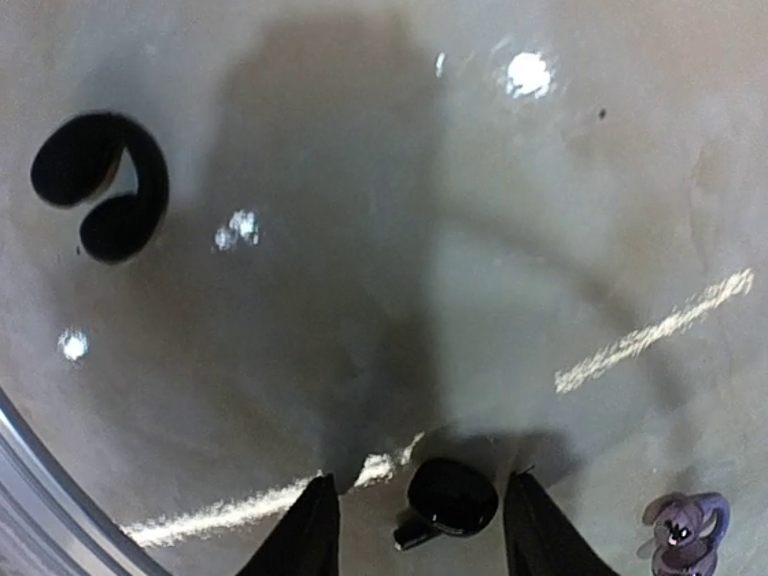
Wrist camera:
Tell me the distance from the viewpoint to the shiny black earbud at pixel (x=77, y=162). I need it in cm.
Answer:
6.6 cm.
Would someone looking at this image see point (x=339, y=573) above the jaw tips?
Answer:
No.
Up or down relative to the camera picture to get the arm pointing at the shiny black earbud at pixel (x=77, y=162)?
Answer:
Up.
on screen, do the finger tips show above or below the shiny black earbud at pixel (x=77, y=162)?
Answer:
Below.
